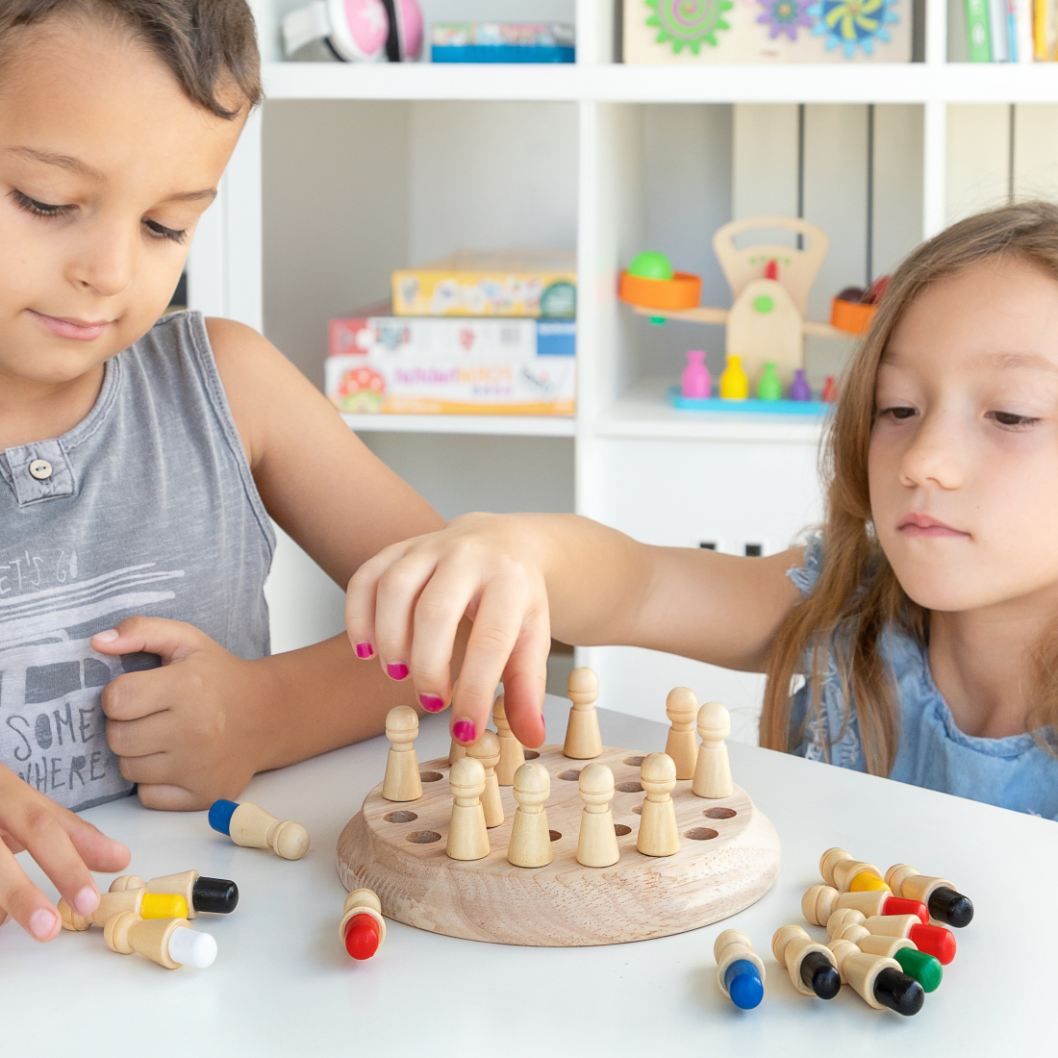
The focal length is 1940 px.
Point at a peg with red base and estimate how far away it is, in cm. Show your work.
Location: (362, 923)
Endpoints: (362, 889), (362, 959)
Size in the image = 959 − 889 = 70 px
Real size ≈ 2.5 cm
Distance from the camera = focal length × real size / size in the image = 1940 × 2.5 / 70 = 69.3 cm
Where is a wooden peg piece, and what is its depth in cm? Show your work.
Location: (596, 818)
Endpoints: (595, 763), (598, 866)
Size in the image = √((598 − 595)² + (866 − 763)²) = 103 px
Real size ≈ 4.0 cm
Distance from the camera = focal length × real size / size in the image = 1940 × 4.0 / 103 = 75.3 cm
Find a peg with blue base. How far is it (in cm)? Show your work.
Location: (258, 828)
Endpoints: (210, 811), (308, 846)
Size in the image = √((308 − 210)² + (846 − 811)²) = 104 px
Real size ≈ 4.3 cm
Distance from the camera = focal length × real size / size in the image = 1940 × 4.3 / 104 = 80.2 cm
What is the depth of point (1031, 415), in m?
1.025
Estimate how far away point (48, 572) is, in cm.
102.2
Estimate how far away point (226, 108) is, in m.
0.956
